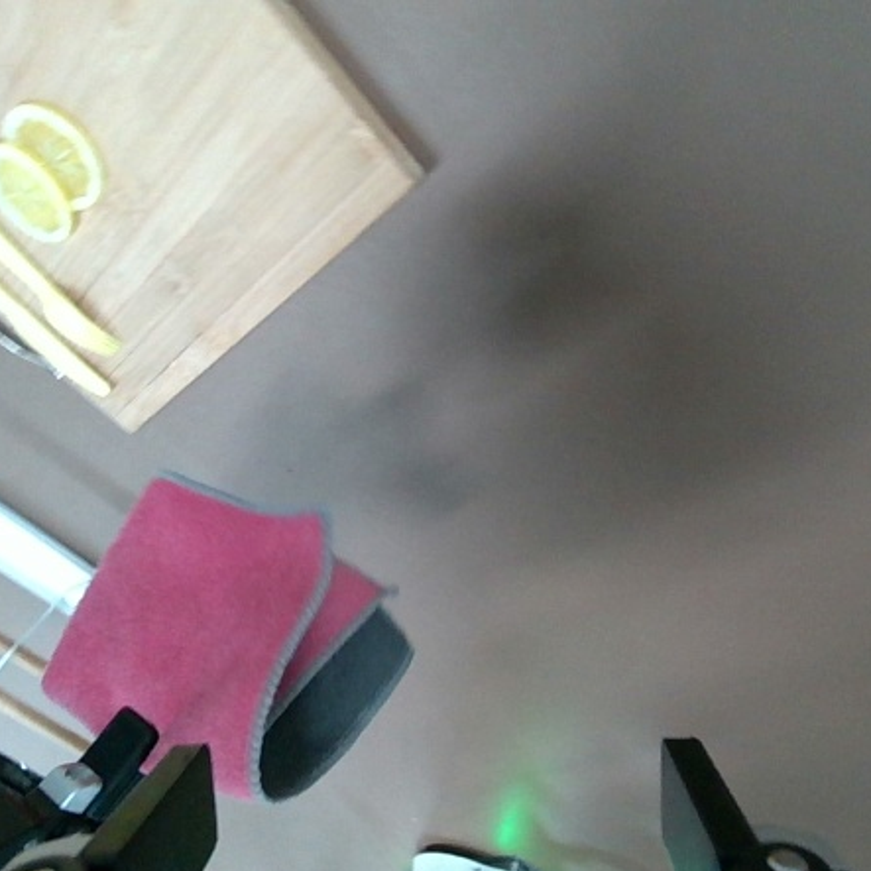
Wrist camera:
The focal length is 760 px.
tool tip to the pink-crimson cloth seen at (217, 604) ... 21.5 cm.
the wooden board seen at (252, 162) lateral side vs the fingertips ... Left.
axial distance tip to the wooden board ... 25.8 cm.
